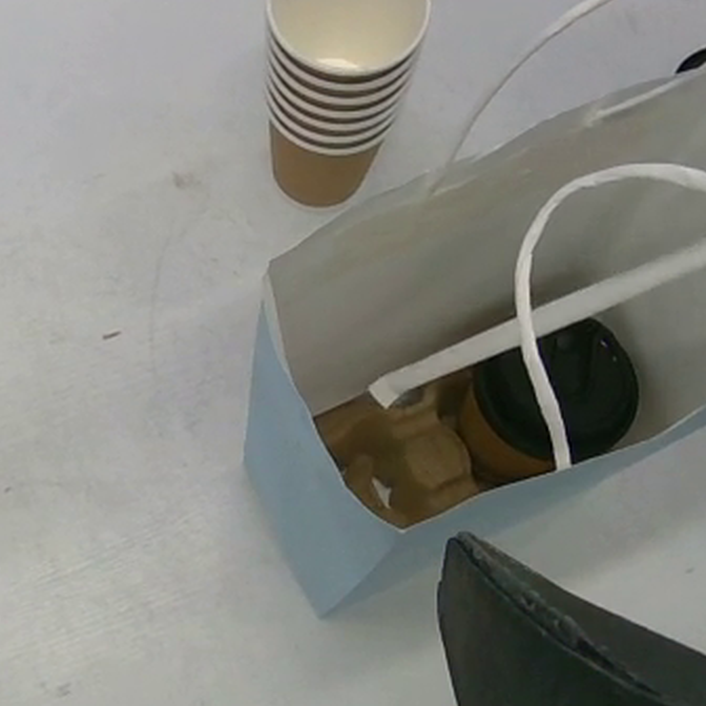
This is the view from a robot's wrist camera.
Input: Current distance from fingertips to the bag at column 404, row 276 in cm? Write numbers in words.
Output: Twenty-six centimetres.
